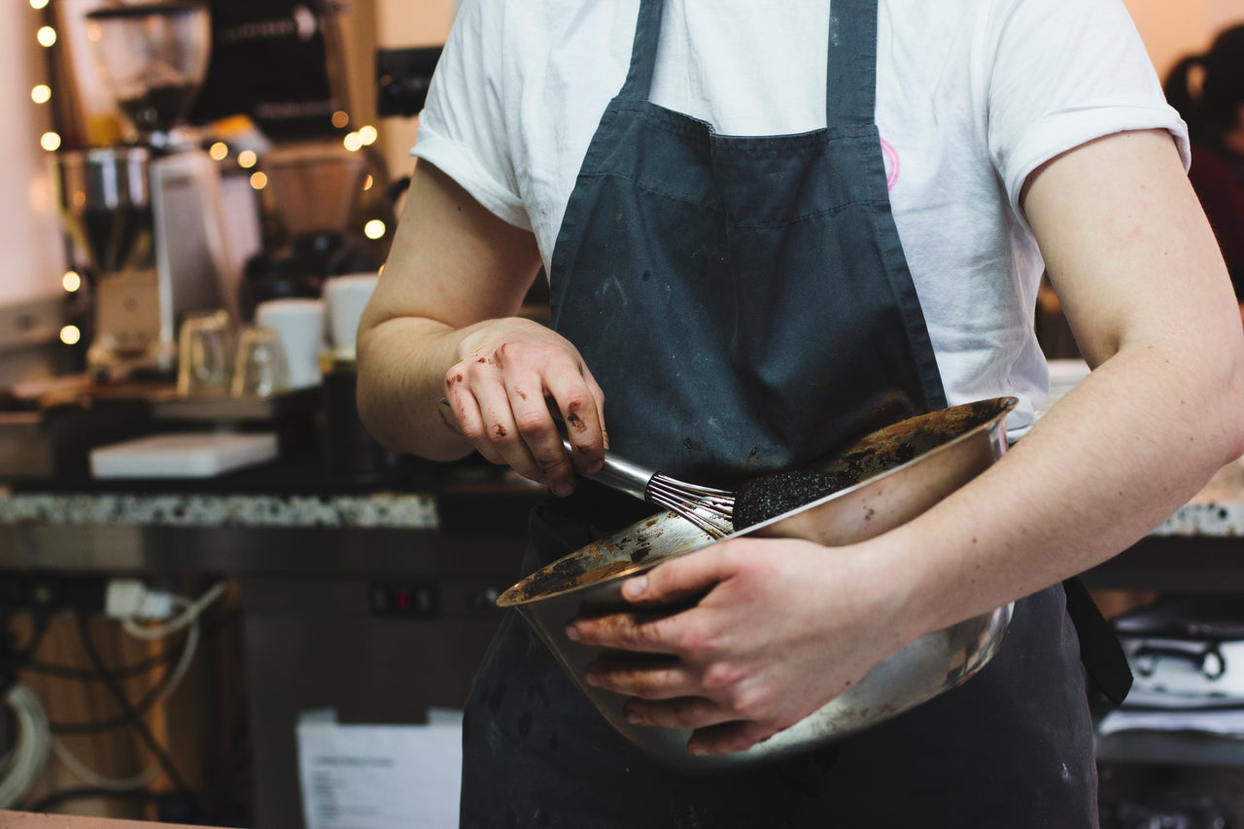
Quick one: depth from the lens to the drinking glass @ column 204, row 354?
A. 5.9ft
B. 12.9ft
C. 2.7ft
A.
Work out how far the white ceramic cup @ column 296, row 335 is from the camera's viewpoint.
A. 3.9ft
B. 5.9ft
B.
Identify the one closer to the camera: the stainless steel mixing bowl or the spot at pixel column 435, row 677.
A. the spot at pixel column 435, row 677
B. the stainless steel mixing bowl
B.
